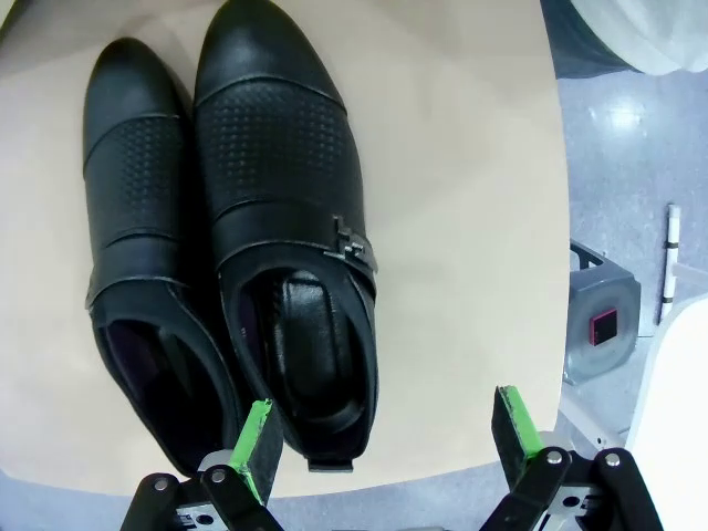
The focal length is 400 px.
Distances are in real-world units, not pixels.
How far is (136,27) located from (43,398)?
1.047ft

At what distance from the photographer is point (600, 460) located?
81mm

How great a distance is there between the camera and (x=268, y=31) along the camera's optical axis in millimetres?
192

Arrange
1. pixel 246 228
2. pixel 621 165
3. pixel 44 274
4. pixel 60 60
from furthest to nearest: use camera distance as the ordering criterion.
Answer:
pixel 621 165 > pixel 44 274 > pixel 60 60 > pixel 246 228

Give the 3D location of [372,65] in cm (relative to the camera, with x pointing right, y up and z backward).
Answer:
(1.2, 13.6, -23.5)

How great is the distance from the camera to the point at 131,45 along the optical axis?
192 millimetres

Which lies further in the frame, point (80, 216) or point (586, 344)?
point (586, 344)

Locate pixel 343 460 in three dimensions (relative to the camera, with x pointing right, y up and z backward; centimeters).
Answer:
(-0.5, -9.2, -18.6)

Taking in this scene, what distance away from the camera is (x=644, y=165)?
3.773ft

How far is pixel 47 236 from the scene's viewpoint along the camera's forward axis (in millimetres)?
242

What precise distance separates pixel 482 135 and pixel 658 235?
1457 millimetres

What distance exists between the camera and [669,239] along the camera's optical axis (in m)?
1.196

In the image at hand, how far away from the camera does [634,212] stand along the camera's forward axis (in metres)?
1.193

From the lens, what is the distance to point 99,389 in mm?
274

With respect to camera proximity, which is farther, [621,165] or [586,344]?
[621,165]

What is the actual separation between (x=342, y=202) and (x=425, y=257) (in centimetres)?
9.1

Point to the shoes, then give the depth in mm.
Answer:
(282,245), 163 mm

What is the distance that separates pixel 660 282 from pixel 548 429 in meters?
1.433
